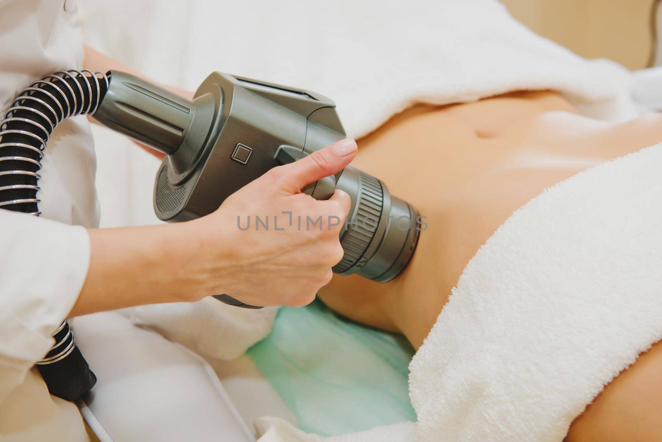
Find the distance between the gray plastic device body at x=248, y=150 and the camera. Around 0.469 m.
